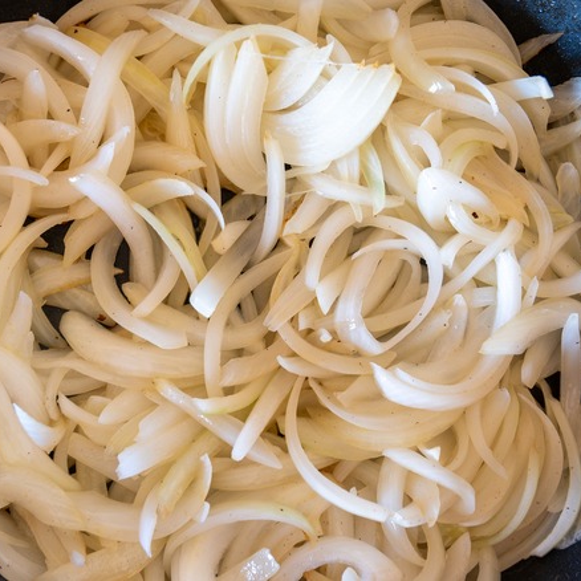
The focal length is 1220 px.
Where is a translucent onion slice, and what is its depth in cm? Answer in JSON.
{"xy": [334, 116], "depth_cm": 40.0}
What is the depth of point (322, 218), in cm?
41.2
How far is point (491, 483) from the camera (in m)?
0.41
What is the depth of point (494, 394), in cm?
41.1
